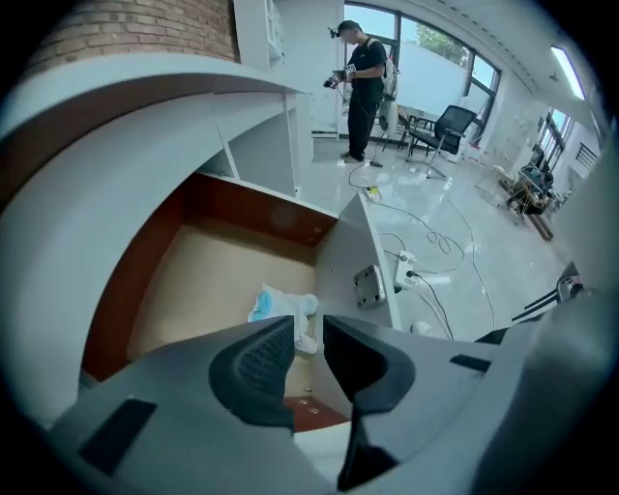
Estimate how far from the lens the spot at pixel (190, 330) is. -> Roughly 17.1 centimetres.
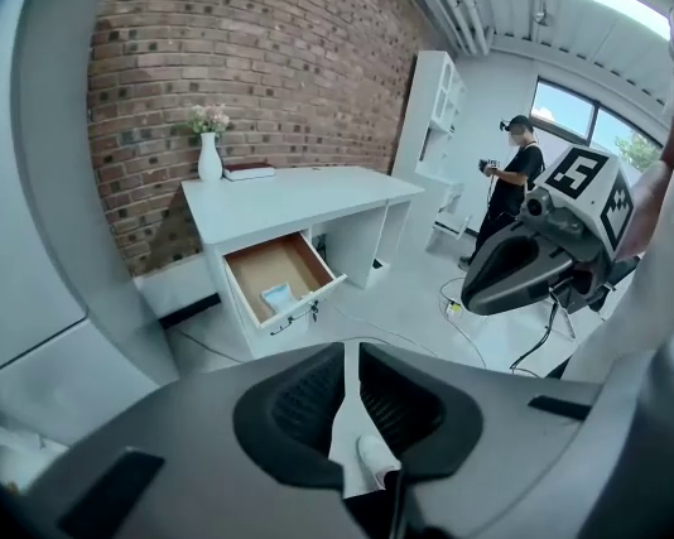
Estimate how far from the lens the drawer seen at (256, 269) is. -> Roughly 72.5 centimetres.
